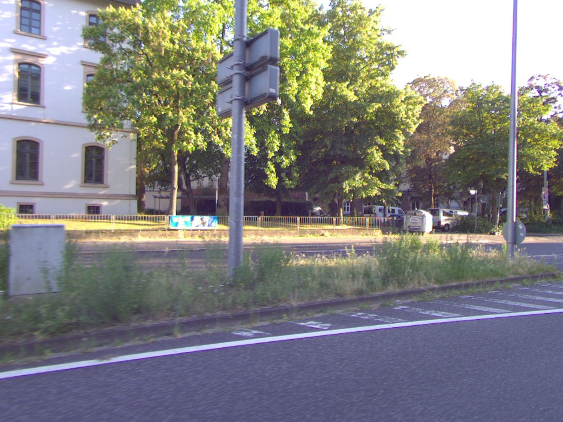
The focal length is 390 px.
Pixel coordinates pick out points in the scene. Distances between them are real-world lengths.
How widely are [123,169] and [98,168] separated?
5.78 meters

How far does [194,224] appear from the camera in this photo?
20.2 meters

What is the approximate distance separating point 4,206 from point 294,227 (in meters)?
14.6

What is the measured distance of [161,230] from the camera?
63.4 feet

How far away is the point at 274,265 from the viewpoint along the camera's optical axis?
20.5ft

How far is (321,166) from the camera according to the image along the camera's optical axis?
26.3m

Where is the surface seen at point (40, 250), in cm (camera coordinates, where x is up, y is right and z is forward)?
(-47, -299, 476)

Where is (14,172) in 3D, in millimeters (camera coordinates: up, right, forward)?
(2027, -14764, 21038)

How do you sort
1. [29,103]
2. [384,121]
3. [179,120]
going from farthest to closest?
[384,121]
[29,103]
[179,120]

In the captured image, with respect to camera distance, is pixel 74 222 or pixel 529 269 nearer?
pixel 529 269

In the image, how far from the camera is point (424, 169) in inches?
1936

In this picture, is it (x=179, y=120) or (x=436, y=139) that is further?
(x=436, y=139)

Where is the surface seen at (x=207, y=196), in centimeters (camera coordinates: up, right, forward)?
(171, -884, 4661)

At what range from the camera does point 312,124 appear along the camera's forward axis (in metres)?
26.1

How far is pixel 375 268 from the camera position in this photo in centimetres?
720

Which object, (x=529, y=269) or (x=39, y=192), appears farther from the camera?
(x=39, y=192)

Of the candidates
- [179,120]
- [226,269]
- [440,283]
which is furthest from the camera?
[179,120]

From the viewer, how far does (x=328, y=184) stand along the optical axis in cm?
2543

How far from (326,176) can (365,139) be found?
3379 millimetres

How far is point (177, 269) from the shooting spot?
7142 mm

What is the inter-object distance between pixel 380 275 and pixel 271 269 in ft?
6.87

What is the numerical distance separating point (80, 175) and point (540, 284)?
74.5 ft

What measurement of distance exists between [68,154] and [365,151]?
1812 centimetres
